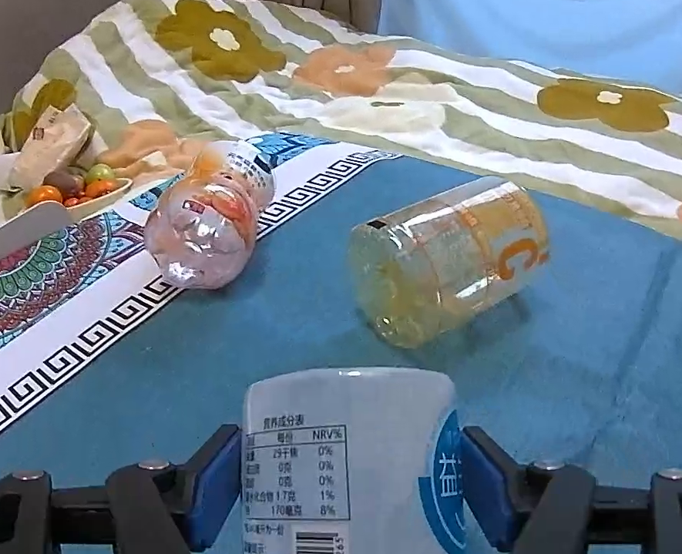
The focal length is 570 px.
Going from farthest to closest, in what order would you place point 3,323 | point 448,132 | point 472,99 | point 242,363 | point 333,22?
point 333,22 → point 472,99 → point 448,132 → point 3,323 → point 242,363

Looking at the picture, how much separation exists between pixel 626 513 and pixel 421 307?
0.537 feet

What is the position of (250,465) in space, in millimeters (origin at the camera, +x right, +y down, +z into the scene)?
(-20, 42, 122)

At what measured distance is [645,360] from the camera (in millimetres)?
240

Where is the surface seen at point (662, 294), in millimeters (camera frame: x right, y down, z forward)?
(175, 8, 279)

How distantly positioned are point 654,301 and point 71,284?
1.135ft

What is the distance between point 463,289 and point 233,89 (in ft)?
3.44

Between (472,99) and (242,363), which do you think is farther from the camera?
(472,99)

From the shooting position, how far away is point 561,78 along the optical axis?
1.09m

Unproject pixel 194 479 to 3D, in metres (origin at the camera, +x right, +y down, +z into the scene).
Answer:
(-0.027, 0.037, 0.100)

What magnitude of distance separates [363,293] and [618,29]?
1.41 m

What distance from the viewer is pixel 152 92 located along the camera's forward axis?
1109 mm

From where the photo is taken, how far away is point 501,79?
1.09m

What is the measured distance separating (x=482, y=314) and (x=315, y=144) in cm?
25.7

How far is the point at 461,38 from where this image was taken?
1552 millimetres

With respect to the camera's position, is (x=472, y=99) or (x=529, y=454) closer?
(x=529, y=454)

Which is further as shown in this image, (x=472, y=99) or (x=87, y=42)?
(x=87, y=42)

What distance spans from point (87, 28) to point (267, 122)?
1.762 feet

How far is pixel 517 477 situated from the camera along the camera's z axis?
99mm

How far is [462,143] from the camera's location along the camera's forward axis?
2.966ft

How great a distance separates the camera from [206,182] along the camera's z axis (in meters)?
0.31

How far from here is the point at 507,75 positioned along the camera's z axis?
110.3 centimetres

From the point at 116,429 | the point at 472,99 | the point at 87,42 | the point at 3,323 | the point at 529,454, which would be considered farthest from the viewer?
the point at 87,42
